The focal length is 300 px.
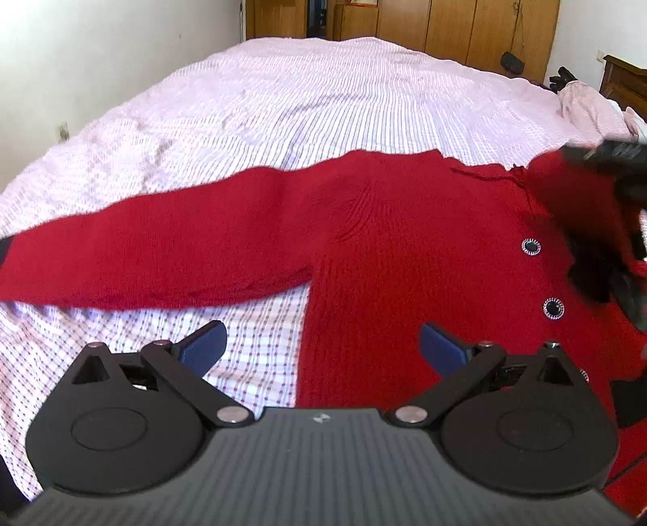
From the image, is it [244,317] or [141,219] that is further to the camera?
[141,219]

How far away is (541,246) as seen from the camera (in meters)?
0.258

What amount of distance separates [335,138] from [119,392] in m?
0.368

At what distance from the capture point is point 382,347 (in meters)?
0.179

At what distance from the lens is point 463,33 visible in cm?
185.1

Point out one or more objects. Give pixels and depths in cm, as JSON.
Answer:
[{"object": "red cardigan", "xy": [404, 258], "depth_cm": 23.4}, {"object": "bed", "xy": [323, 101], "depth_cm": 46.7}]

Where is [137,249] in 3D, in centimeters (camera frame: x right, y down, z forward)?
(-15.7, -0.5, 21.7)

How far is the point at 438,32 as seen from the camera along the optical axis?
190.2cm

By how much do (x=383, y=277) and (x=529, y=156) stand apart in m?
0.413

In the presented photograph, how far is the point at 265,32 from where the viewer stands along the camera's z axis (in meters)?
2.436

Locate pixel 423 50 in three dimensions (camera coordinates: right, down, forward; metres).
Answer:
(0.823, -1.744, 2.036)

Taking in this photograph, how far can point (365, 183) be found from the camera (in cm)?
29.5

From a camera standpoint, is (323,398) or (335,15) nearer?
(323,398)

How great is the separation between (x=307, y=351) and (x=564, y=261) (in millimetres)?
275

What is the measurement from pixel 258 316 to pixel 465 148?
383mm

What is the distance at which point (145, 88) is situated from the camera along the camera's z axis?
1514mm

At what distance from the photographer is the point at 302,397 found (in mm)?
155

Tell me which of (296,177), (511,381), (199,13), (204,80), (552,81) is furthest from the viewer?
(199,13)
